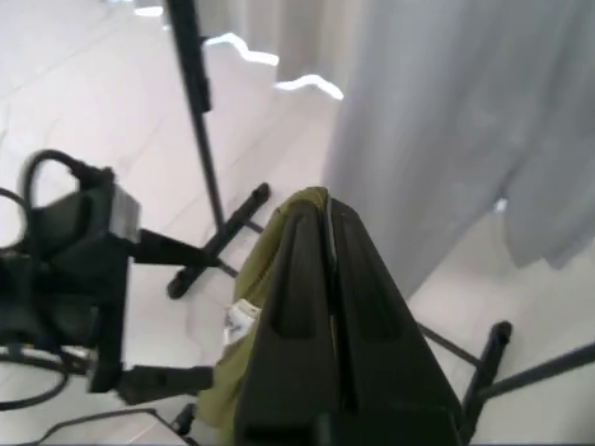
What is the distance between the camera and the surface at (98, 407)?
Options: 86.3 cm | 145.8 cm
86.3 cm
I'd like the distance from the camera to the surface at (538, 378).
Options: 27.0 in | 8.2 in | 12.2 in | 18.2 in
27.0 in
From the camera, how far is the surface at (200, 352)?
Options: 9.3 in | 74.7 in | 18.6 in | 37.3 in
37.3 in
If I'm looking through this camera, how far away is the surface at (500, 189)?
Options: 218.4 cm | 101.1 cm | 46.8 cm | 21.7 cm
46.8 cm
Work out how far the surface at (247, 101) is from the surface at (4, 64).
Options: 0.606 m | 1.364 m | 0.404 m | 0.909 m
0.909 m
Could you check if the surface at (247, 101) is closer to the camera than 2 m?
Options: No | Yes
Yes
